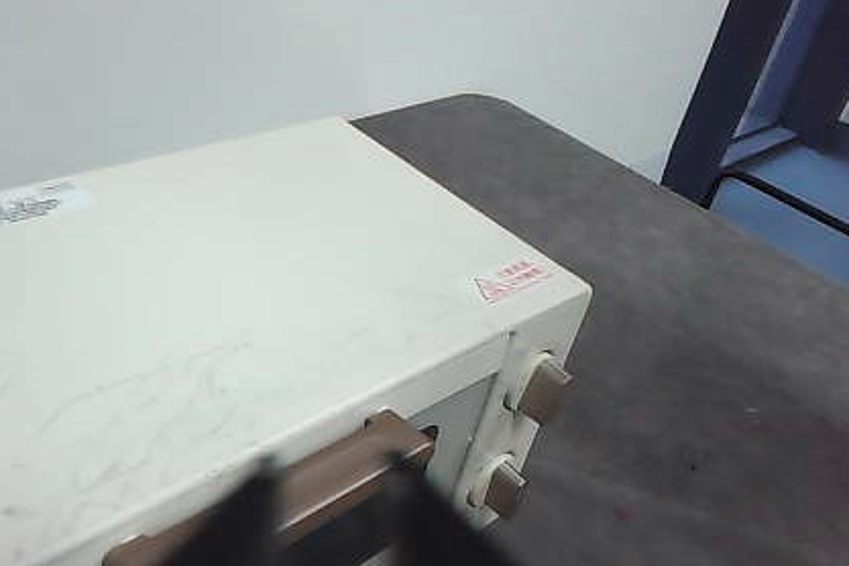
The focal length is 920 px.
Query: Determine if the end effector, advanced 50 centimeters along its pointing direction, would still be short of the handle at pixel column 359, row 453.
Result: No.
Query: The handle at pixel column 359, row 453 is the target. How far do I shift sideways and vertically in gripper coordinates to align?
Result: Right: 0.9 centimeters, down: 12.8 centimeters.
